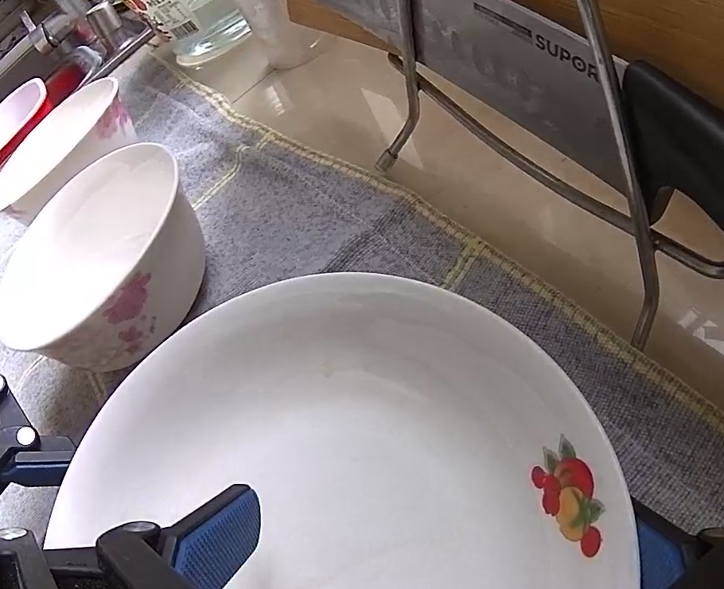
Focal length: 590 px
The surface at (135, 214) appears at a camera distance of 10.4 in.
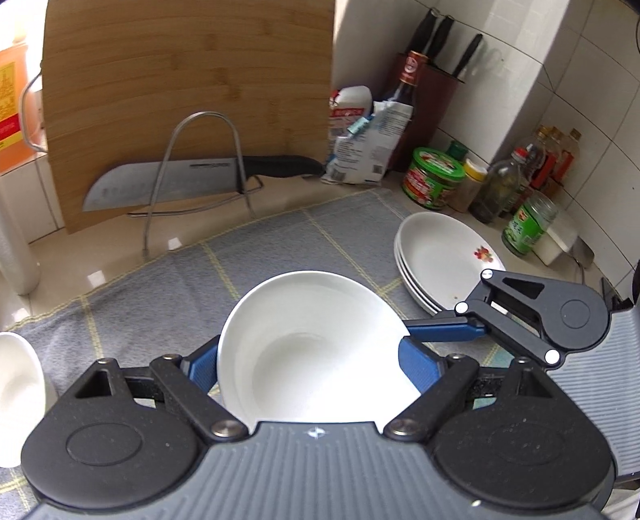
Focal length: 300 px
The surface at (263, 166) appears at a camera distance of 13.2 in.
